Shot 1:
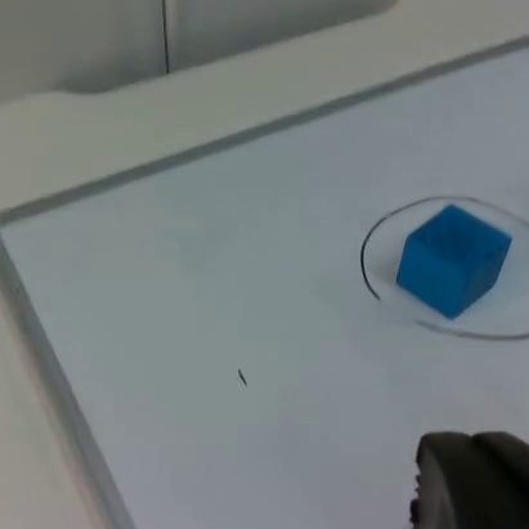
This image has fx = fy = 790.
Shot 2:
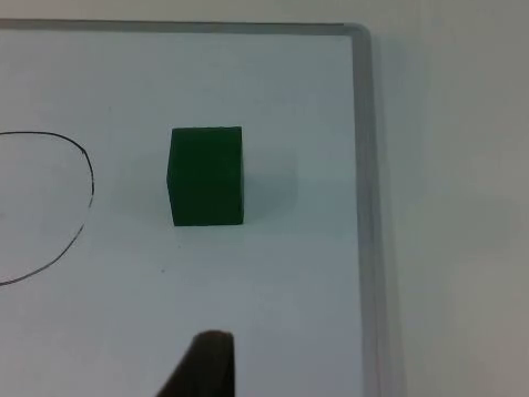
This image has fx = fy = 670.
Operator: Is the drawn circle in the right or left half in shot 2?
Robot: left
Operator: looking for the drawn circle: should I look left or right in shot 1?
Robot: right
